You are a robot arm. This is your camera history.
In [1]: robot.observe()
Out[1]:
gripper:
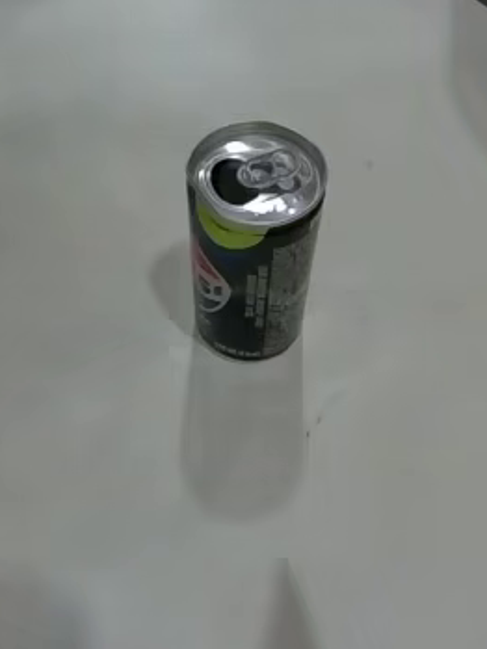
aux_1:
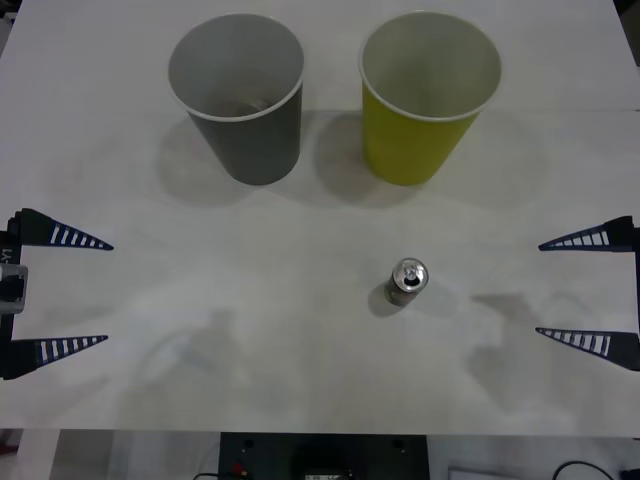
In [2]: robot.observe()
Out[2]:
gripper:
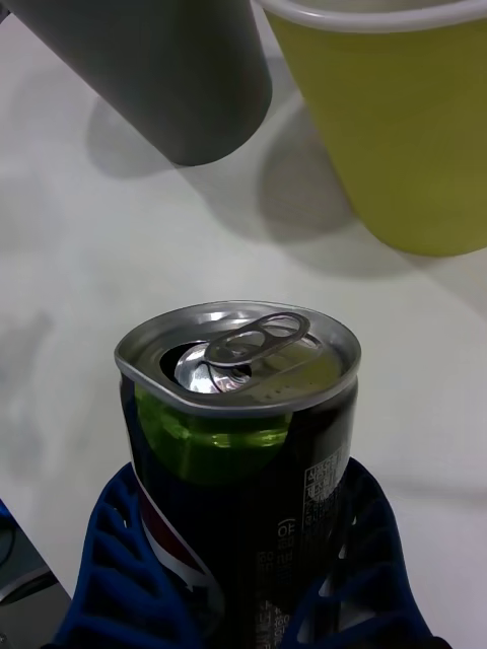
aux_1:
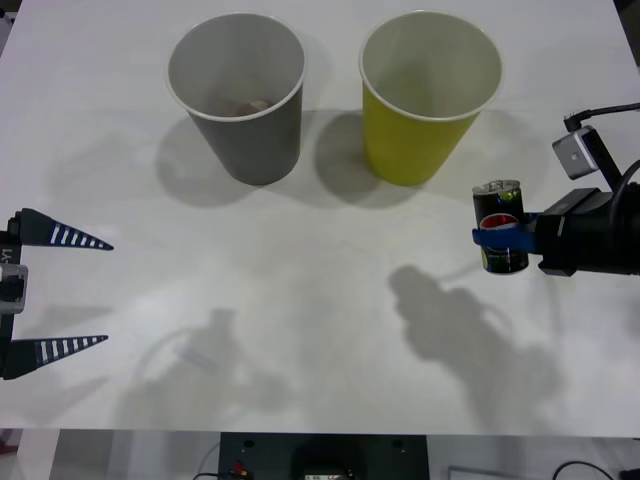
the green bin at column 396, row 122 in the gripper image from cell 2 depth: 7.1 inches
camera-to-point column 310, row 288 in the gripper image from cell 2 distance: 14.0 inches
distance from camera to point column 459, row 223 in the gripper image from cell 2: 10.4 inches
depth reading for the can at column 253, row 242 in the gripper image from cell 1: 10.4 inches
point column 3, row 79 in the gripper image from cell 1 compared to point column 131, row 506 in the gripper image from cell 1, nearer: point column 131, row 506 in the gripper image from cell 1
